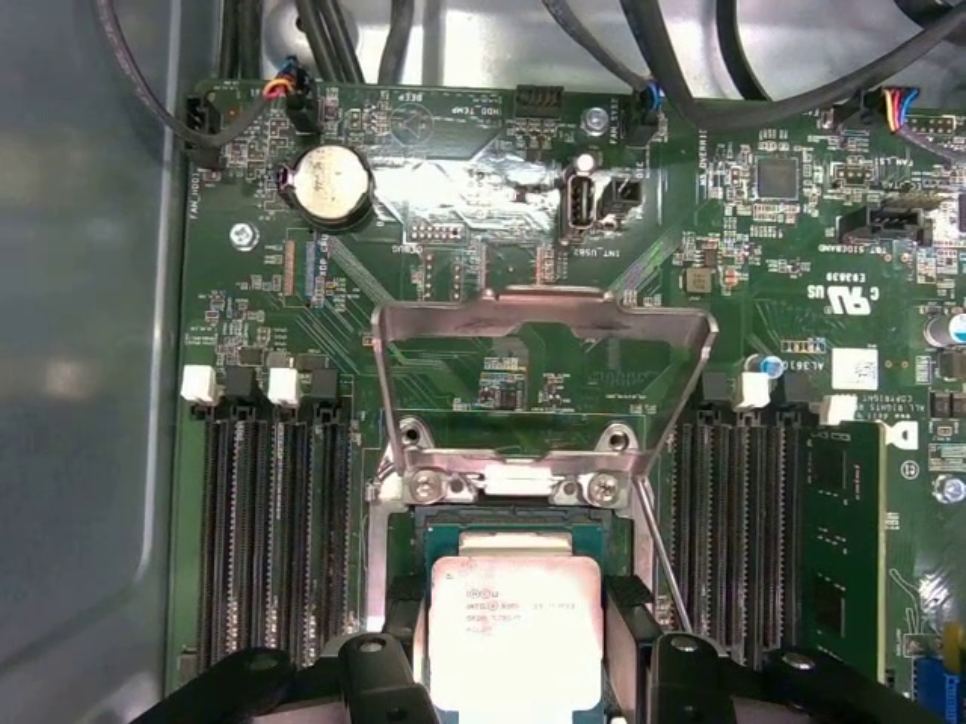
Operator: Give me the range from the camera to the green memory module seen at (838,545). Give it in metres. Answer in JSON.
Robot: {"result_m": 0.143}
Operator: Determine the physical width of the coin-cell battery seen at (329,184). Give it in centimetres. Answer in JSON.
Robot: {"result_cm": 2.4}
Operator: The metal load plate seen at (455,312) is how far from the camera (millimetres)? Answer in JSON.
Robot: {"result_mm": 162}
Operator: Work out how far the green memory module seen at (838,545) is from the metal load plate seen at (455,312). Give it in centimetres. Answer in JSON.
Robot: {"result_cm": 11.2}
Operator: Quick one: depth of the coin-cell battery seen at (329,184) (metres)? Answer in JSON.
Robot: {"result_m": 0.158}
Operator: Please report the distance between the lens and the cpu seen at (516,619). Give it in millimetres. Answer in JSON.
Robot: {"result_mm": 145}
